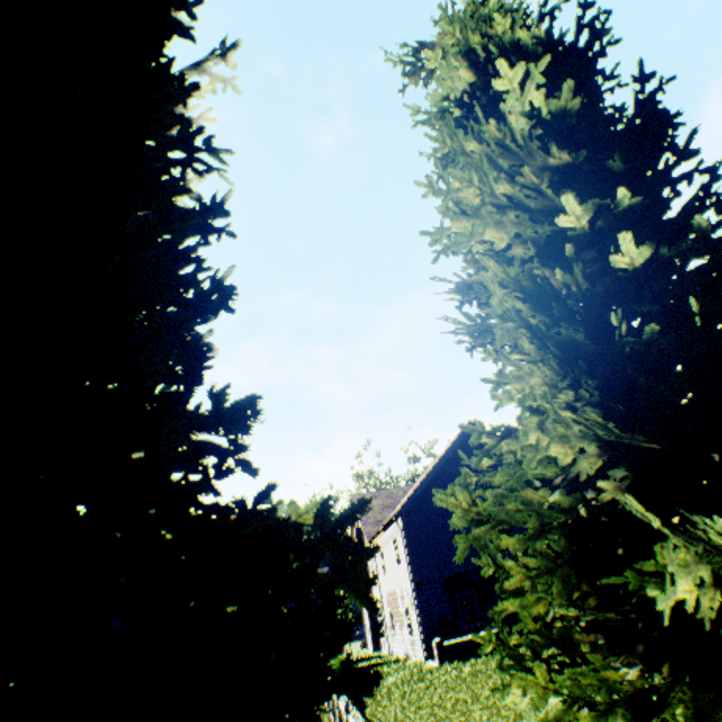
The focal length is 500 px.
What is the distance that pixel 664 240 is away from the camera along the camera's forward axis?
5167 millimetres

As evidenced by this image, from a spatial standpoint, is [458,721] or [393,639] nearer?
[458,721]

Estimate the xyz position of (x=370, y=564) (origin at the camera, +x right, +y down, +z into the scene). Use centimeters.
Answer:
(87, 1518, 3891)

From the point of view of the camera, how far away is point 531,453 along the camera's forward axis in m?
4.92

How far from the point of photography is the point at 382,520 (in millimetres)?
38504

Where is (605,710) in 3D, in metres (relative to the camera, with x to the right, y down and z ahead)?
(2.06, 2.91, 4.22)

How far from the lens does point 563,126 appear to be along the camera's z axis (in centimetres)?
580

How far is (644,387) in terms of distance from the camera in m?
4.63

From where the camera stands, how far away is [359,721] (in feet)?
26.5

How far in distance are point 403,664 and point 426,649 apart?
187 cm

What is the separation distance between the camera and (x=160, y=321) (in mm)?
3799

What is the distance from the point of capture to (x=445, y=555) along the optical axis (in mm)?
26911

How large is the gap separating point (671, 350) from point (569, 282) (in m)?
1.26

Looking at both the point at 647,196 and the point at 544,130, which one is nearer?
the point at 647,196

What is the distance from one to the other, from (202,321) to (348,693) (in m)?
3.27

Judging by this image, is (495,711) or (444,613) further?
(444,613)

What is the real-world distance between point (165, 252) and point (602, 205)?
4394mm

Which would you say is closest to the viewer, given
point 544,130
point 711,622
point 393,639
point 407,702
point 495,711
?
point 711,622

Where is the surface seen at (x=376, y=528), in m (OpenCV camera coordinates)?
(1.29, 12.11, 37.56)

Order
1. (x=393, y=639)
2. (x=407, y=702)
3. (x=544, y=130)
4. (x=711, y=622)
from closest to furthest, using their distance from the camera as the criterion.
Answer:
(x=711, y=622)
(x=544, y=130)
(x=407, y=702)
(x=393, y=639)

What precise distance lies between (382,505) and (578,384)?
123ft

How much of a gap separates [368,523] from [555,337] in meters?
35.1

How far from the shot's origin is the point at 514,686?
16.4ft
